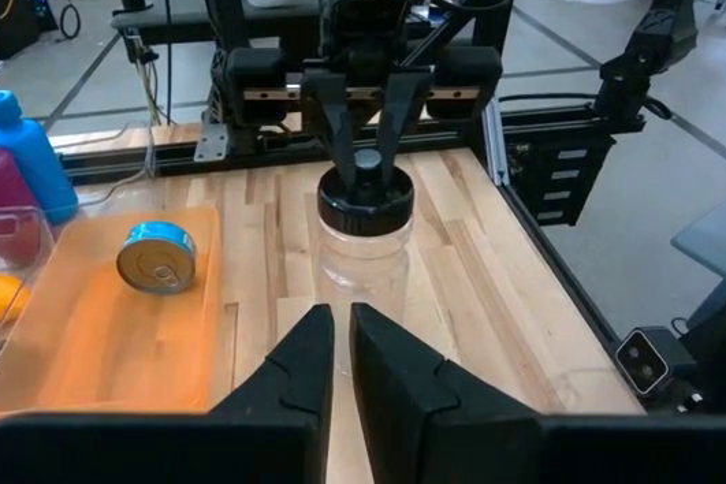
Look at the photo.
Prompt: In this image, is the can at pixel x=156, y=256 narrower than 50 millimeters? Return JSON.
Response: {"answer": false}

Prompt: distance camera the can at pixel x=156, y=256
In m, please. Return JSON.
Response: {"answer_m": 0.485}

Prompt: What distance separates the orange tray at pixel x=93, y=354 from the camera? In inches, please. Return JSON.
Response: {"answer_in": 18.3}

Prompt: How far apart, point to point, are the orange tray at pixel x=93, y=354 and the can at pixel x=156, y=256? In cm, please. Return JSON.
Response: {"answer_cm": 12.2}

